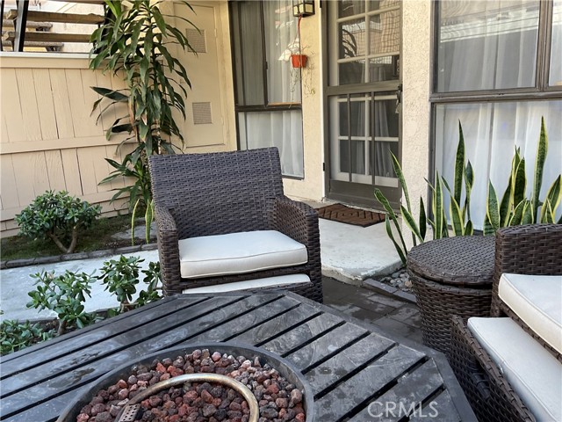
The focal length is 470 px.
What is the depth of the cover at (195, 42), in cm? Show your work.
Edge pixels: (195, 29), (195, 52)
Actual span: about 27.0 cm
Span in the image = 52 - 29 = 23 px
Depth = focal length * actual span / span in the image = 470 * 27.0 / 23 = 551.7 cm
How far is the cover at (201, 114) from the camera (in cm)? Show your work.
Edge pixels: (201, 101), (201, 124)
Actual span: about 27.1 cm
Span in the image = 124 - 101 = 23 px
Depth = focal length * actual span / span in the image = 470 * 27.1 / 23 = 553.8 cm
